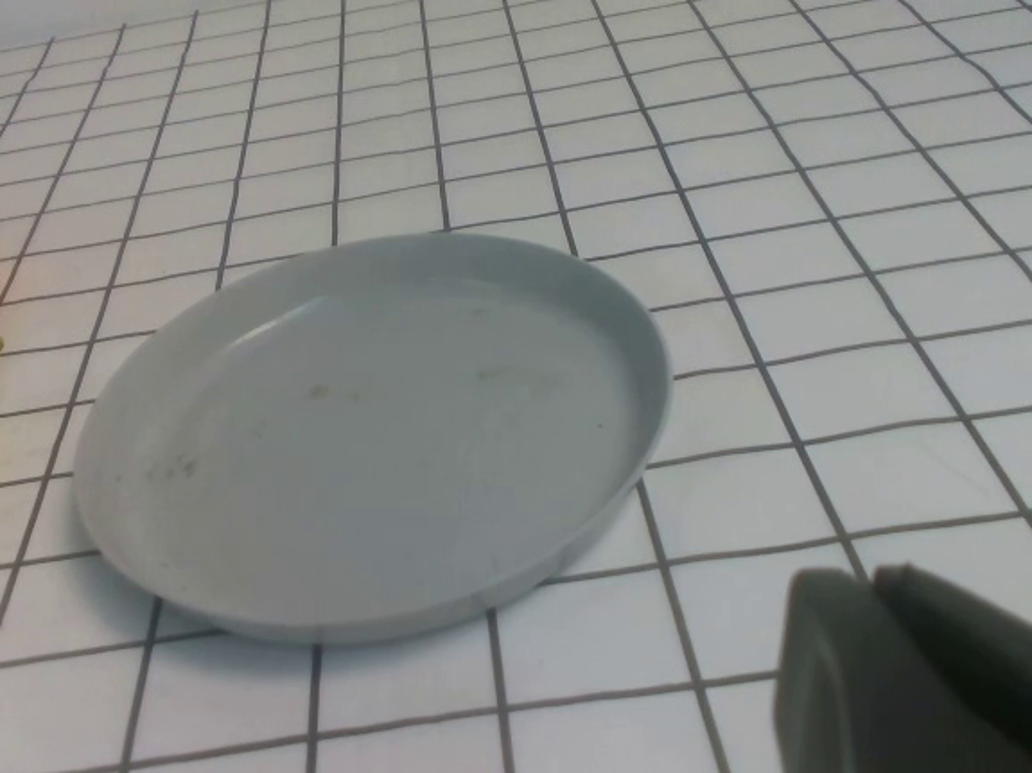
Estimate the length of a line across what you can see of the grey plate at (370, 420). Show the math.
Real span: about 18.6 cm
Opposite edges: (76, 500), (669, 381)
Span in pixels = sqrt((669 - 76)^2 + (500 - 381)^2) = 605 px
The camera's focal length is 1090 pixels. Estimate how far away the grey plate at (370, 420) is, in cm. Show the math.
Depth = focal length * real span / span in pixels = 1090 * 18.6 / 605 = 33.5 cm
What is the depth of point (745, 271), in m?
0.401
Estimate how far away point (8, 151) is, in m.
0.592
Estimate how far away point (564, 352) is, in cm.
37.5
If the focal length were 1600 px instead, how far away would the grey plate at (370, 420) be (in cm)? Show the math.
Depth = focal length * real span / span in pixels = 1600 * 18.6 / 605 = 49.2 cm
